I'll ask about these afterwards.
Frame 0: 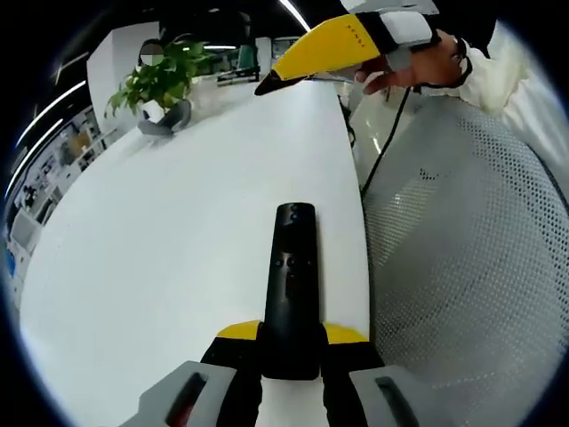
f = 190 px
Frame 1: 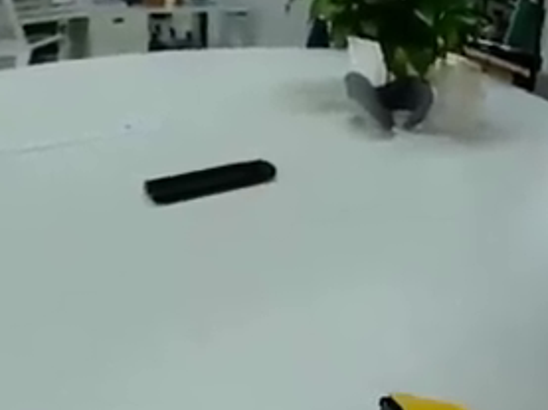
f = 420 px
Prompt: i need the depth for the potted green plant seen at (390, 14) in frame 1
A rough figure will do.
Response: The potted green plant seen at (390, 14) in frame 1 is at a depth of 68 cm.

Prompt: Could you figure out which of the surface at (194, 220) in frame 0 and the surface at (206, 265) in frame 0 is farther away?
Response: Given the surface at (194, 220) in frame 0 and the surface at (206, 265) in frame 0, the farther one from the lens is the surface at (194, 220) in frame 0.

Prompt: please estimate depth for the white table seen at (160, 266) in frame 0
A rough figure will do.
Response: The photo places the white table seen at (160, 266) in frame 0 at a depth of 15 cm.

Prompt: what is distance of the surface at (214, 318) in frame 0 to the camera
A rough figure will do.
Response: The surface at (214, 318) in frame 0 sits 13 cm from the camera.

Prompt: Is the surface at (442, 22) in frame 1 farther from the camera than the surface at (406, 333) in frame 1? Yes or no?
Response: yes

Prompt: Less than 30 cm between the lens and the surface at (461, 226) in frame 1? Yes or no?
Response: no

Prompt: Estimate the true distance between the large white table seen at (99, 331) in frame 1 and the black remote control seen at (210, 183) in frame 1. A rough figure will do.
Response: Measured in 3D, the distance from the large white table seen at (99, 331) in frame 1 to the black remote control seen at (210, 183) in frame 1 is 23 cm.

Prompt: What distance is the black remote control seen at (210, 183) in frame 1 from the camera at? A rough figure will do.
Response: Looking through the camera, the black remote control seen at (210, 183) in frame 1 is about 45 cm away.

